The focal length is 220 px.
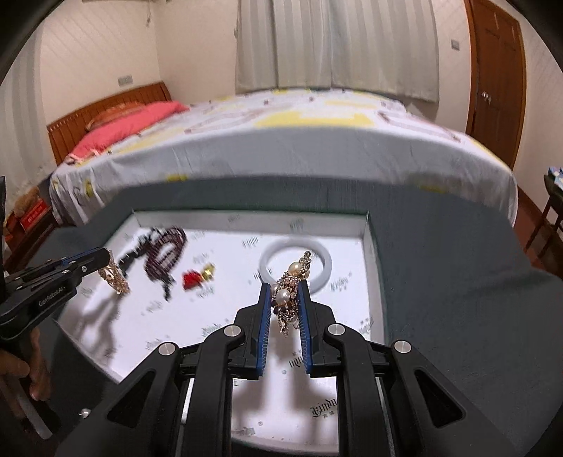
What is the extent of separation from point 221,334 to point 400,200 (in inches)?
12.67

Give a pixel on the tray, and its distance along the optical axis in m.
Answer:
(369, 253), 0.193 m

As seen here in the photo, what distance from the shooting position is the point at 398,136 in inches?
12.64

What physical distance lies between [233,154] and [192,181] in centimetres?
10.9

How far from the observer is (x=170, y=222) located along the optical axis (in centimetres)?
26.5

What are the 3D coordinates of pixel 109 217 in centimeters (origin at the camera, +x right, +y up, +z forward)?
(-37.8, 4.1, 35.3)

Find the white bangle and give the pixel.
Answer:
(321, 278)

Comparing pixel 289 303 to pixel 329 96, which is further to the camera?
pixel 329 96

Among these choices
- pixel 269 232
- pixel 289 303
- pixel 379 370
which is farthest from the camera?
pixel 269 232

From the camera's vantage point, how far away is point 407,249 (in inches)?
8.59

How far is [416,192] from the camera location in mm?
326

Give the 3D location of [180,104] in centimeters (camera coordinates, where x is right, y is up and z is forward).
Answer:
(-77.0, 97.9, 125.1)

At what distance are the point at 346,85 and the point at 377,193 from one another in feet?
4.827

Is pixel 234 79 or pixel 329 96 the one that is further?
pixel 234 79

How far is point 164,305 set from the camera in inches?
7.10

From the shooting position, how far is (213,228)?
256 mm

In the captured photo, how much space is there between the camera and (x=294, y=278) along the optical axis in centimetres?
12.5

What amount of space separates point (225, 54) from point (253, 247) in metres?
1.975

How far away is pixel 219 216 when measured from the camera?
0.245 meters
